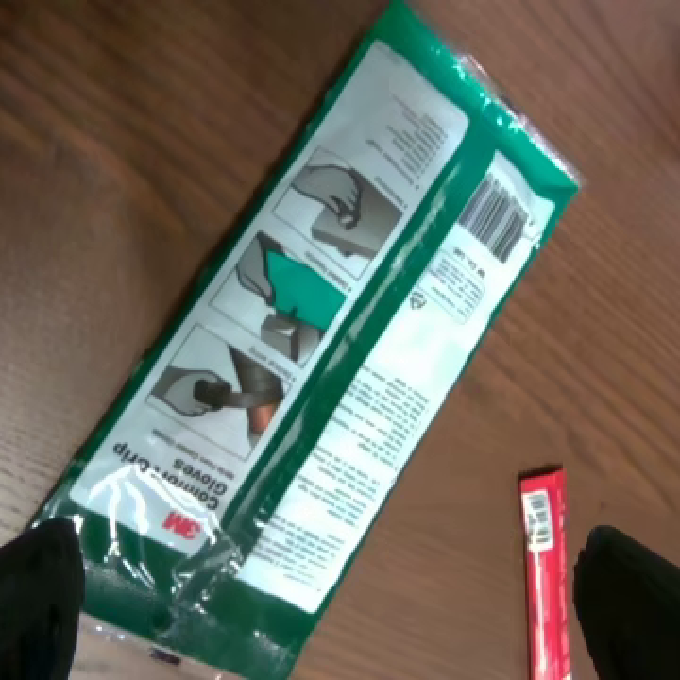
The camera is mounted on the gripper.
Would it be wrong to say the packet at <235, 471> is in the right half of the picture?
yes
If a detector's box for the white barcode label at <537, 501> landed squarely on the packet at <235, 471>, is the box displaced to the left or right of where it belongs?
left
